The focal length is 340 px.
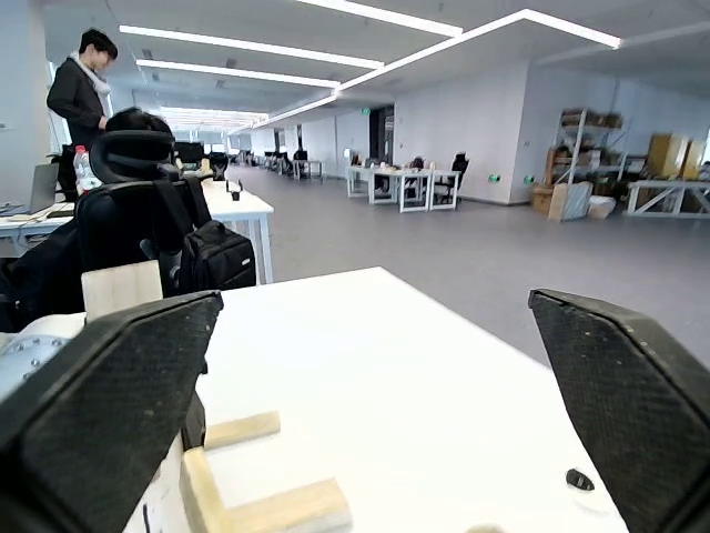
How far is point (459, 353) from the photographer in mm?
538

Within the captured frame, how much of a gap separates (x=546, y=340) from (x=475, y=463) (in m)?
0.318

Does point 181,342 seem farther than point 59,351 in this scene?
Yes

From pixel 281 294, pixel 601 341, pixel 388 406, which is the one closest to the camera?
pixel 601 341

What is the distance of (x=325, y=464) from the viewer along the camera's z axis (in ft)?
1.148

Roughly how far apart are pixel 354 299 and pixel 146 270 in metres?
0.543

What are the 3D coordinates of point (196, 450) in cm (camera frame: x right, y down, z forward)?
(-10.5, 10.2, 20.4)

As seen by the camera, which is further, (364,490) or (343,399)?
(343,399)

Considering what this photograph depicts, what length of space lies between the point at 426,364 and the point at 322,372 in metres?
0.157

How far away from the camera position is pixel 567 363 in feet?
0.270

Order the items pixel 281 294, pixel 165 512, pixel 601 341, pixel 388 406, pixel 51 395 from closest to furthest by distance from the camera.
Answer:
pixel 51 395
pixel 601 341
pixel 165 512
pixel 388 406
pixel 281 294

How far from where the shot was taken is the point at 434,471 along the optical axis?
0.343 m

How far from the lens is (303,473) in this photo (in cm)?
34.0

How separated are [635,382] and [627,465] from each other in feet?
0.055

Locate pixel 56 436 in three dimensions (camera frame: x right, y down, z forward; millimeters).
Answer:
(-45, 22, 48)

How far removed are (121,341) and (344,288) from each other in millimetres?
737

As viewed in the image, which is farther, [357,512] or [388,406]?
[388,406]

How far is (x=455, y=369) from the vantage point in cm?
50.1

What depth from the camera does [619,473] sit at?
66 mm

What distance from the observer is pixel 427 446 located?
14.64 inches

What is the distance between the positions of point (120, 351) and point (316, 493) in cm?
29.0

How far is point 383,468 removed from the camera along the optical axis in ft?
1.135

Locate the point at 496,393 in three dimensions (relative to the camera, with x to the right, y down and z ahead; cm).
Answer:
(16.9, 15.0, 45.1)
